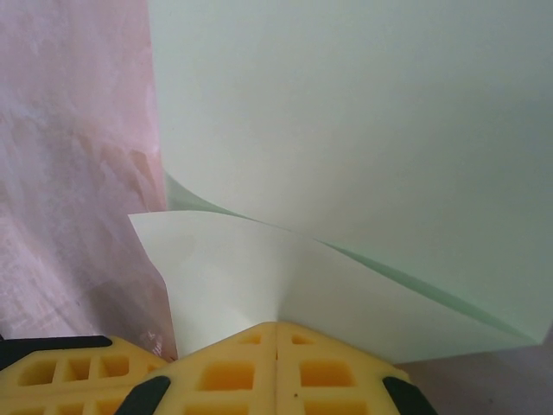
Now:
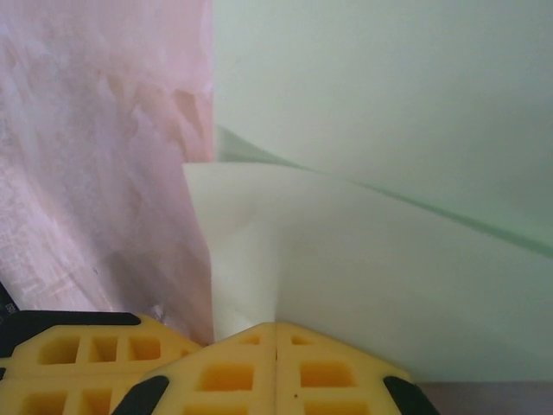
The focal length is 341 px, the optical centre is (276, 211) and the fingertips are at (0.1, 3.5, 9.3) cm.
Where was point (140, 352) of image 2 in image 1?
[111, 369]
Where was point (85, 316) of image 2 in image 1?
[60, 341]
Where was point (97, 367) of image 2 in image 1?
[71, 385]
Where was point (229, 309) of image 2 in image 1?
[186, 327]
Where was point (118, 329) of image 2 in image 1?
[91, 351]
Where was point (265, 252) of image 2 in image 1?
[208, 279]
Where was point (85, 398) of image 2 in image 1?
[60, 412]
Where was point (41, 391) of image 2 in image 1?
[20, 409]
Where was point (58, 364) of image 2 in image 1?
[36, 385]
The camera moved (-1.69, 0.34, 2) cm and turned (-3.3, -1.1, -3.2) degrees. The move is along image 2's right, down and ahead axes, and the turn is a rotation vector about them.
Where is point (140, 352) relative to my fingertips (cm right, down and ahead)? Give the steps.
In image 1: (111, 369)
Lens distortion: small
Without the rotation = (111, 369) rotated by (3.3, 1.1, 3.2) degrees = (115, 336)
Parallax in x = 115 - 140 = -25 px
Pixels from centre = 115 - 276 = -161 px
Depth = (focal length × move right - pixels from centre × move ahead) / parallax = (341 × (-1.69) - (-161) × 2) / (-25) = (-576.29 - (-322)) / (-25) = -254.29 / (-25) = 10.2 cm
Right of the camera = (x - centre x) × depth / focal length = (140 - 276) × 10.2 / 341 = -4.1 cm
Down from the camera = (y - centre y) × depth / focal length = (352 - 211) × 10.2 / 341 = 4.2 cm
Offset = (right, down, depth) - fingertips = (-4.1, 4.2, 10.2) - (0.1, 3.5, 9.3) = (-4.2, 0.7, 0.9) cm
Between the fingers? maybe
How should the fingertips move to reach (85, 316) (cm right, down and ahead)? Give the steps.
In image 1: (60, 341)
Lens distortion: small, but the parallax is too slight for a reliable depth
Depth by eye ≈ 10.8 cm
Right of the camera = (x - centre x) × depth / focal length = (85 - 276) × 10.8 / 341 = -6.0 cm
Down from the camera = (y - centre y) × depth / focal length = (316 - 211) × 10.8 / 341 = 3.3 cm
Offset = (right, down, depth) - fingertips = (-6.0, 3.3, 10.8) - (0.1, 3.5, 9.3) = (-6.1, -0.2, 1.5) cm
Between the fingers? no
